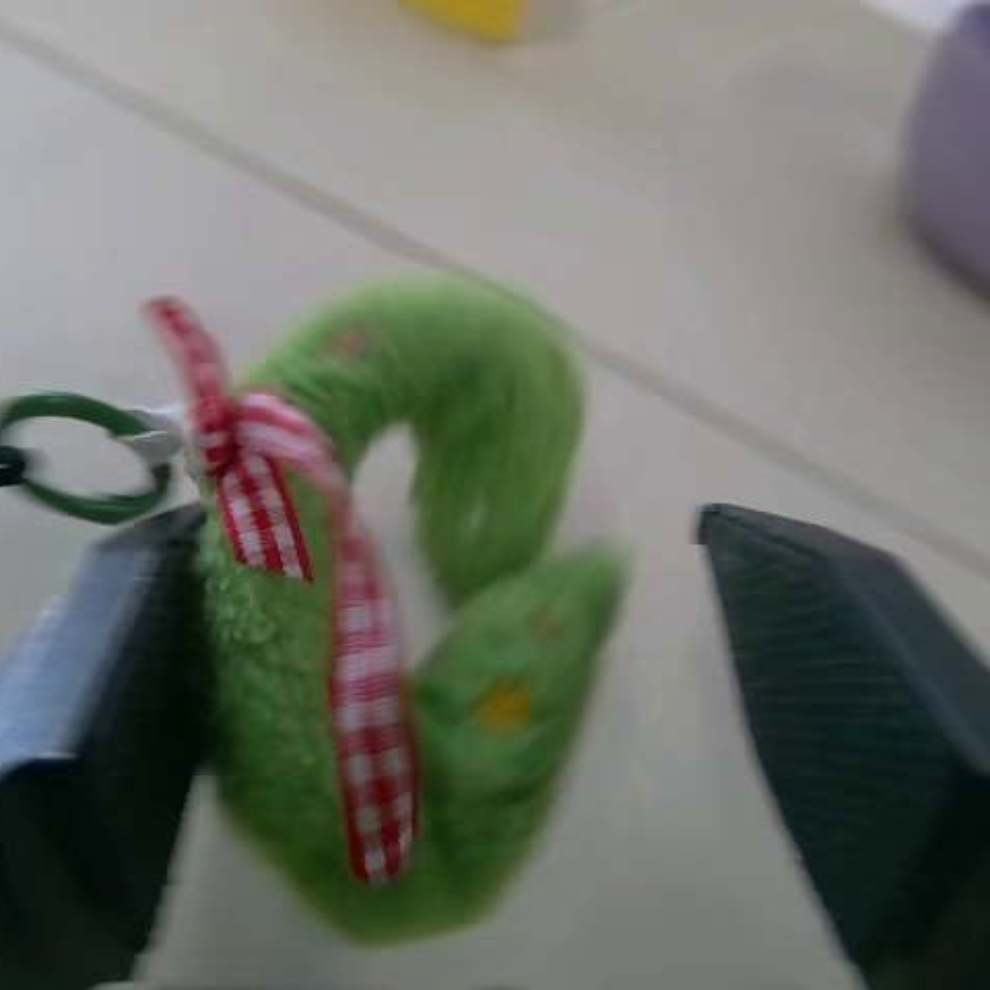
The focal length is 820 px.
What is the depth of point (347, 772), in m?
0.077
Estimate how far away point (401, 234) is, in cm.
20.1
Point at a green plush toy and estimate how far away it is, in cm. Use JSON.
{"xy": [390, 793], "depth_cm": 7.9}
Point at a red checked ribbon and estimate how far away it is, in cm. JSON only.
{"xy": [254, 434], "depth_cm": 7.7}
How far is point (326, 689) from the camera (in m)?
0.077
